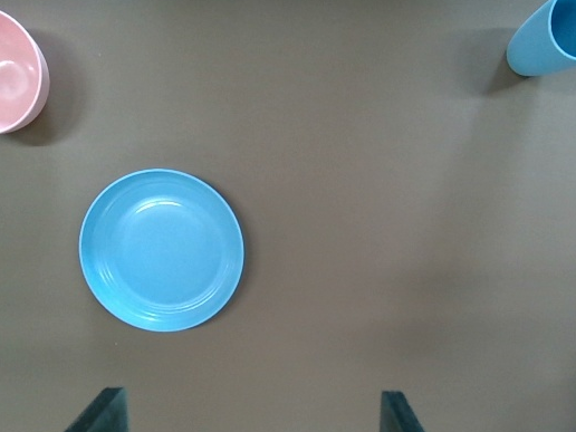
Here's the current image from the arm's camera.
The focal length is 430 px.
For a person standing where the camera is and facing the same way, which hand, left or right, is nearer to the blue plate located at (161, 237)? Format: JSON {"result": "left"}
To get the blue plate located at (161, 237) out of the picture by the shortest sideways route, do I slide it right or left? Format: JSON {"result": "left"}
